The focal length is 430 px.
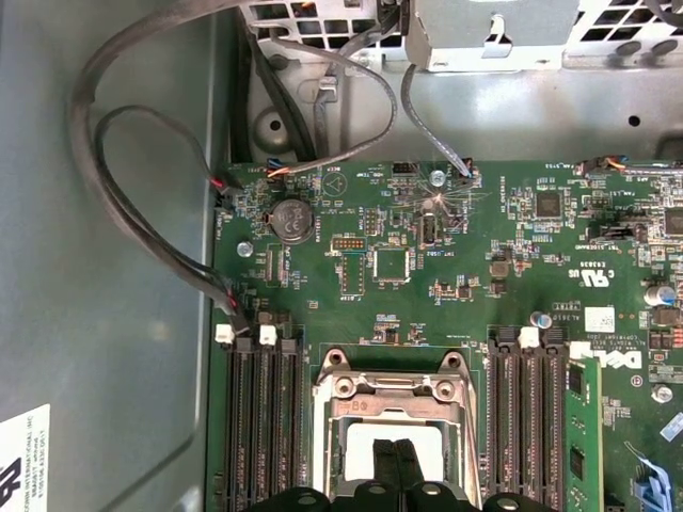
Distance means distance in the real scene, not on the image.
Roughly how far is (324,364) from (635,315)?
0.146 metres

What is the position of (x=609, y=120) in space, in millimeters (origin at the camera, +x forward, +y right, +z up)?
(214, 137, 72)

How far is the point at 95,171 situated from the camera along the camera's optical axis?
0.115 meters

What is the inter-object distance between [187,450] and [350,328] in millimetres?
93

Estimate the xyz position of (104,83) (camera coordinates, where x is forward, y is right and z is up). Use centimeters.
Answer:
(13.0, -7.3, 5.4)

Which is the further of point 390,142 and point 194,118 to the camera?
point 390,142

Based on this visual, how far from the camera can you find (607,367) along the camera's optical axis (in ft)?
0.635

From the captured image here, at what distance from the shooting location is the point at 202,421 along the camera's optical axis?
0.206 m

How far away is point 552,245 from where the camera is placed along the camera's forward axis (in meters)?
0.199

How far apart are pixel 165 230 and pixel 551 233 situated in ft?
0.566

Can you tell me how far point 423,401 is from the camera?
0.193m

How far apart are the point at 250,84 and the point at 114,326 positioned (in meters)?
0.157

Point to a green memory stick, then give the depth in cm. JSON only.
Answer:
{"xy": [577, 427], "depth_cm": 17.7}

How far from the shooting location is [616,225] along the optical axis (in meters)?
0.197

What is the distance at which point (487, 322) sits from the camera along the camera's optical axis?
199mm

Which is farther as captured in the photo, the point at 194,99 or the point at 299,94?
the point at 299,94

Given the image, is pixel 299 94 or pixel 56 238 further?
pixel 299 94

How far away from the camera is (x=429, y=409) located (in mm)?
192

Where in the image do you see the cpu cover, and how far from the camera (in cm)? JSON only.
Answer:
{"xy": [394, 396], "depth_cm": 19.6}
